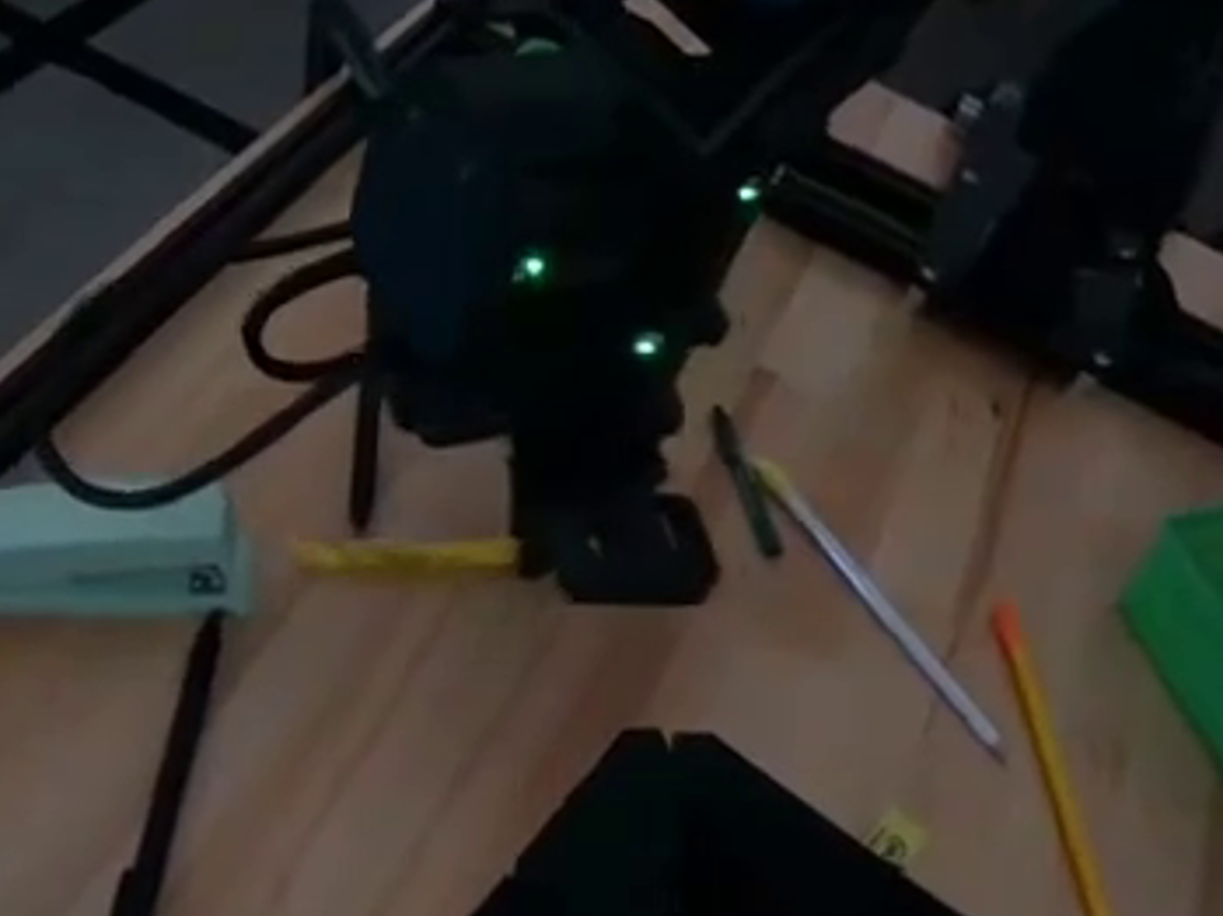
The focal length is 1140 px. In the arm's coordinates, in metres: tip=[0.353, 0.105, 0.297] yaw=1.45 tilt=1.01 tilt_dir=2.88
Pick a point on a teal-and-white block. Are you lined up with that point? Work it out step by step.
Teal-and-white block: pixel (71, 561)
Going straight down, the gripper lands: below the image
Error right in the image ≈ -0.144 m
Error up in the image ≈ 0.204 m
Image right, in the arm's axes = (cos(yaw), sin(yaw)) = (cos(1.45), sin(1.45)) = (0.121, 0.993)
Image up, in the arm's axes = (-sin(yaw), cos(yaw)) = (-0.993, 0.121)
Move = error right × image right + error up × image up = -0.144 × (0.121, 0.993) + 0.204 × (-0.993, 0.121) = (-0.220, -0.118) m
Target = tip + move = (0.353, 0.105) + (-0.220, -0.118) = (0.133, -0.013) m
Length of the move = √((-0.220)² + (-0.118)²) = 0.250 m
Lined up (within 0.02 m)? 0.250 ≥ 0.02, so no
